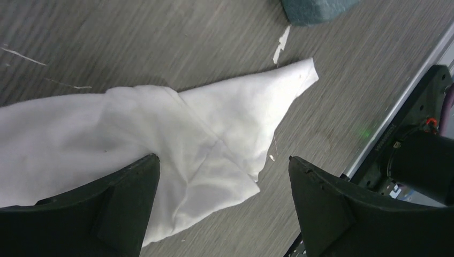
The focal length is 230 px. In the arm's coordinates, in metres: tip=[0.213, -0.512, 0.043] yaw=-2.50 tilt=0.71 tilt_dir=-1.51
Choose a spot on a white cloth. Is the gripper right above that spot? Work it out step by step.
White cloth: at (176, 144)
Where the gripper would land: (214, 150)
Error right in the picture ≈ -0.026 m
Error up in the picture ≈ 0.008 m
Picture right, in the arm's axes = (cos(yaw), sin(yaw)) = (cos(-2.50), sin(-2.50)) = (-0.801, -0.598)
Picture up, in the arm's axes = (-sin(yaw), cos(yaw)) = (0.598, -0.801)
Move = error right * picture right + error up * picture up = -0.026 * (-0.801, -0.598) + 0.008 * (0.598, -0.801) = (0.026, 0.009) m
Target = tip + move = (0.213, -0.512) + (0.026, 0.009) = (0.239, -0.503) m
Length of the move = sqrt(0.026^2 + 0.009^2) = 0.028 m
Lined up (within 0.02 m)? 0.028 >= 0.02, so no
